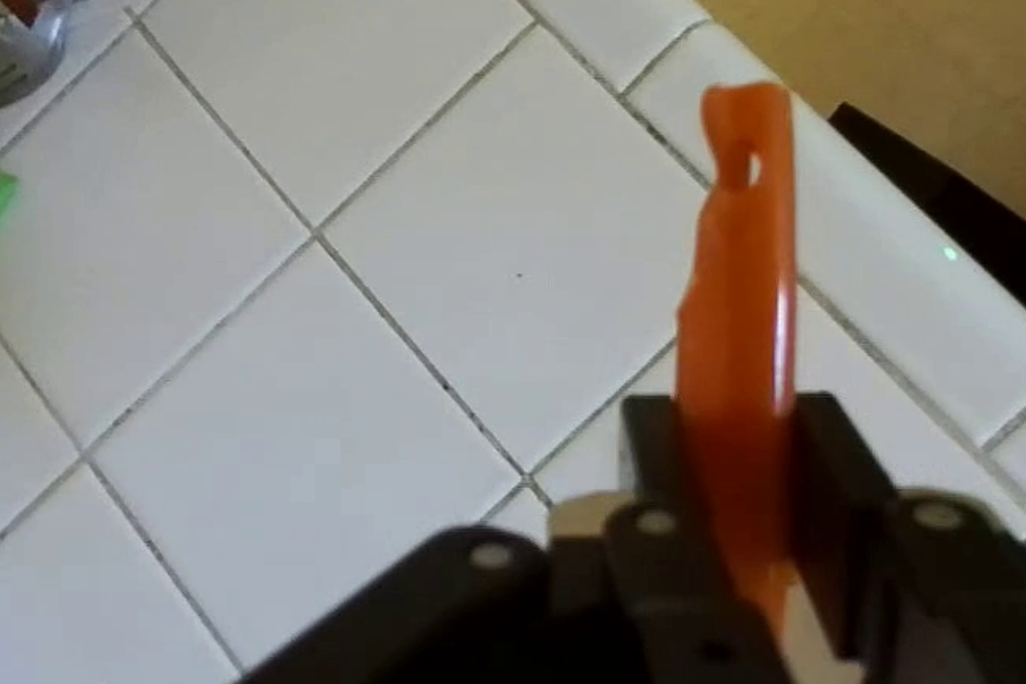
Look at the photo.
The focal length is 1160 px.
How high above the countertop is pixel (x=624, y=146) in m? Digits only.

0.000

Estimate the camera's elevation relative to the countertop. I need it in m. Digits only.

0.362

